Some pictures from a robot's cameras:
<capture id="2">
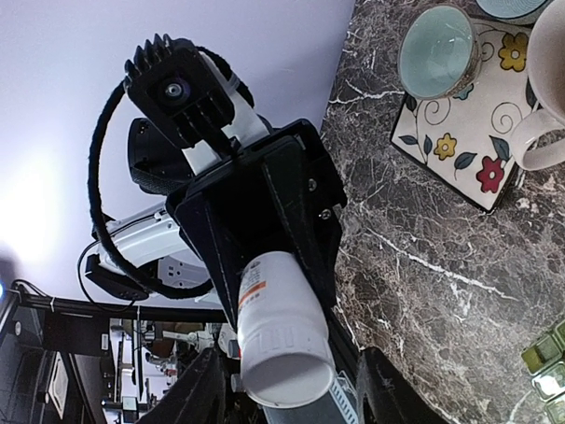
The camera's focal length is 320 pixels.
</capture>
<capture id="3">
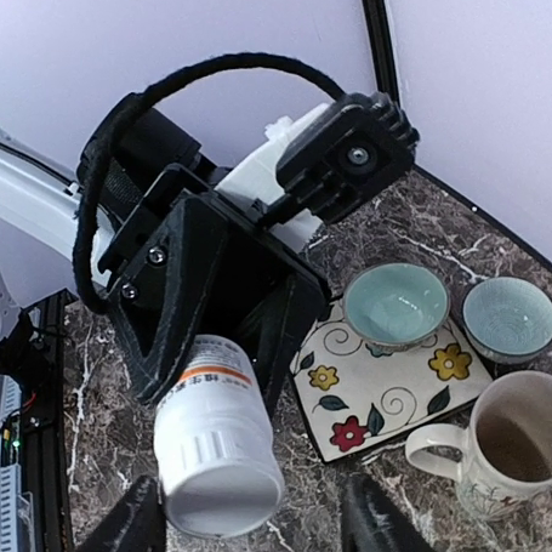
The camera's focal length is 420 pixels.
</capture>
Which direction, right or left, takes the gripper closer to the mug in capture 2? right
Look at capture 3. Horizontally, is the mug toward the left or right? right
